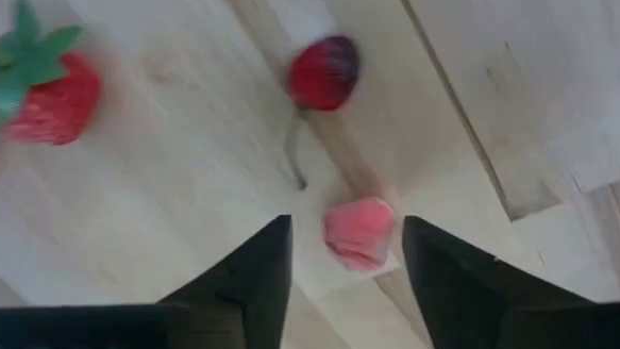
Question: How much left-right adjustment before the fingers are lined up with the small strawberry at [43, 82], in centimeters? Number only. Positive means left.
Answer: 9.6

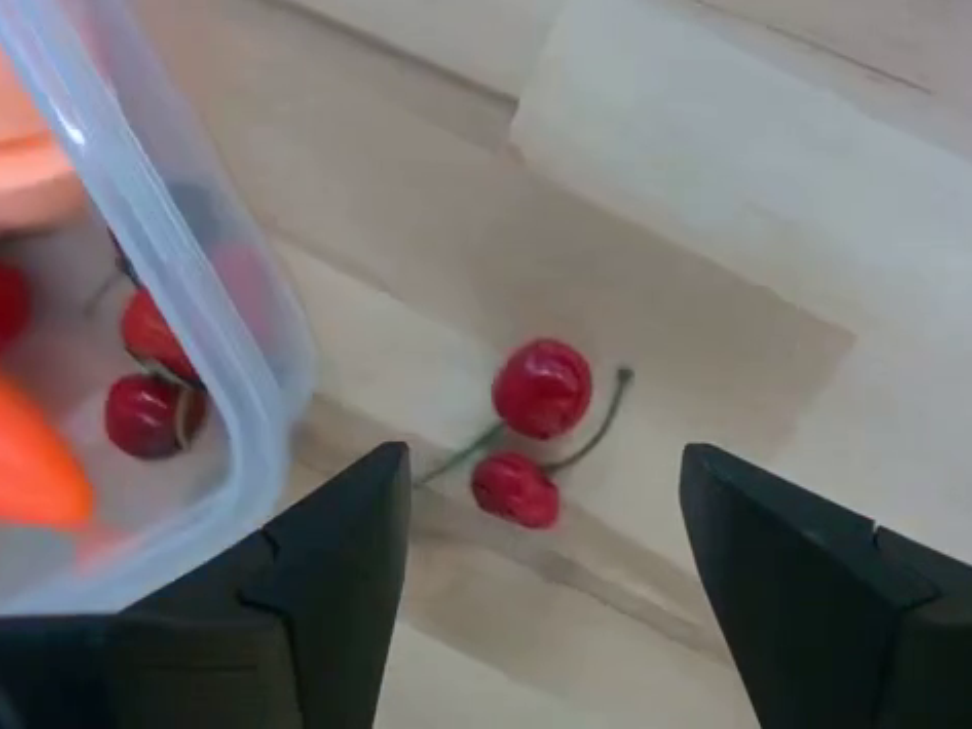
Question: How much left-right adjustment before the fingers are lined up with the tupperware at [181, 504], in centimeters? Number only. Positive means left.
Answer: 10.7

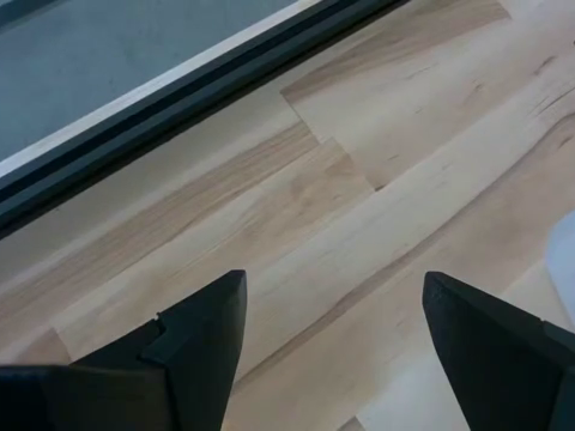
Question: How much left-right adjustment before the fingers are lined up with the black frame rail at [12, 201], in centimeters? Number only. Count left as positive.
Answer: 19.3

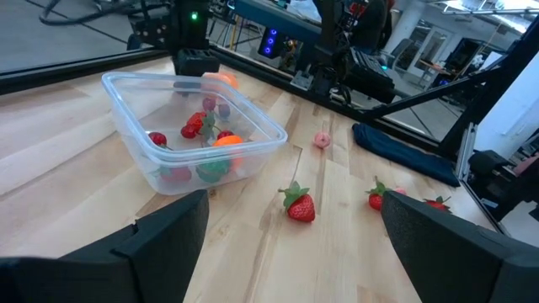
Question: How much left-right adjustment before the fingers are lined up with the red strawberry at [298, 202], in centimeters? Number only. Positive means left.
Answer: -2.2

